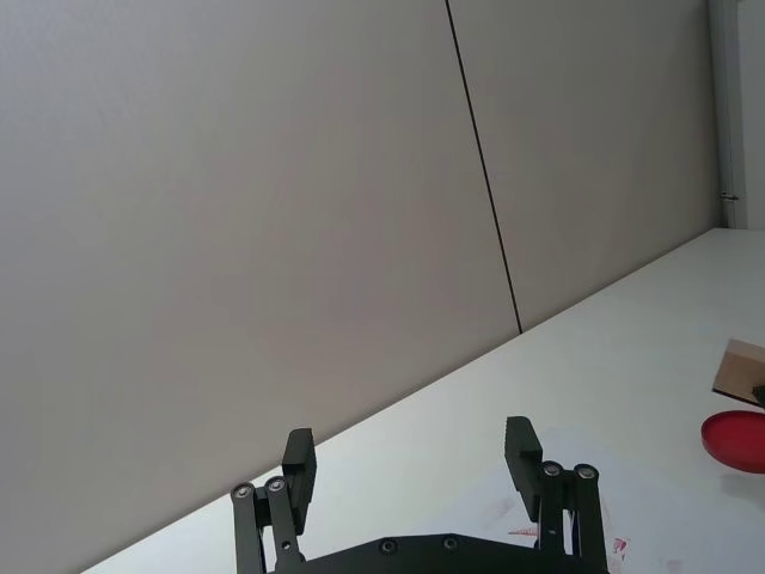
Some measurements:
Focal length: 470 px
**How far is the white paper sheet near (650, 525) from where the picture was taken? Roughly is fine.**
Approx. 32 cm

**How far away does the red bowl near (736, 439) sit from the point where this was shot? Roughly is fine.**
Approx. 37 cm

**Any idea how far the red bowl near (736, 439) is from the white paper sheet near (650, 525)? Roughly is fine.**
Approx. 11 cm

